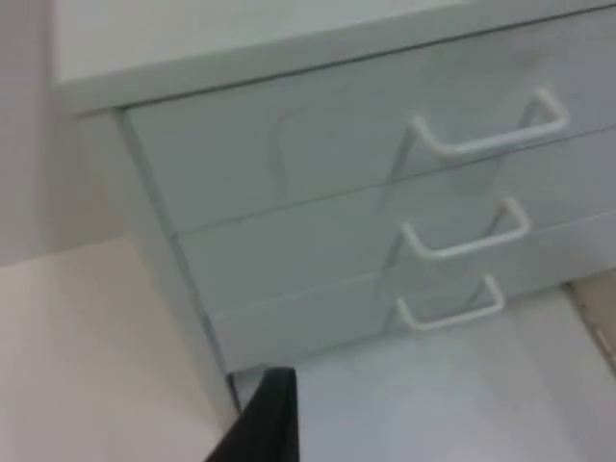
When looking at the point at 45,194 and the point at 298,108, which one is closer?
the point at 298,108

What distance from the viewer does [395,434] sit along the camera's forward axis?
0.45 meters

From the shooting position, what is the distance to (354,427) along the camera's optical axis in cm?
45.3

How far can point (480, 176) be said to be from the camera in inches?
12.63

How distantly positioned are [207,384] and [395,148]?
0.702ft

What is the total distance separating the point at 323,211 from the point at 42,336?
0.37 m

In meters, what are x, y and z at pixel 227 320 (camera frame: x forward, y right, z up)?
(0.353, -0.050, -0.047)

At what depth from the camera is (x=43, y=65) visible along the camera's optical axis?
0.46 meters

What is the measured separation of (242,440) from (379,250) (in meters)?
0.24

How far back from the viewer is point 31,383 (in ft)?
1.70

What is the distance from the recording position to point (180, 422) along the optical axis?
48.7 centimetres

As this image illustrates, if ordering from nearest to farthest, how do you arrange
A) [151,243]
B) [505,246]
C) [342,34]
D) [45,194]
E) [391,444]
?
[342,34]
[151,243]
[505,246]
[391,444]
[45,194]

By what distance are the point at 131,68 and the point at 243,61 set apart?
0.133 ft

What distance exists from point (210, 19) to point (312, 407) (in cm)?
31.9

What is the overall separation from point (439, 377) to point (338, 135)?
278 mm

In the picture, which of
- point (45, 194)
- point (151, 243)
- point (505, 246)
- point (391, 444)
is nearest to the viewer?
point (151, 243)

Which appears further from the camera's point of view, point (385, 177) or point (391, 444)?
point (391, 444)

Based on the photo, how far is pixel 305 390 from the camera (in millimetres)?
471

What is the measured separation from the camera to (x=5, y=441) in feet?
1.58

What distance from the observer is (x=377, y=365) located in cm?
48.3

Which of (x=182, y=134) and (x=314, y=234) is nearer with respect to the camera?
(x=182, y=134)

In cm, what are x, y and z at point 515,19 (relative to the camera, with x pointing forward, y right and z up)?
(24.6, 8.4, 9.2)

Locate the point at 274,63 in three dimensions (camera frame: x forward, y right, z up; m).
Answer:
(0.227, -0.014, 0.068)
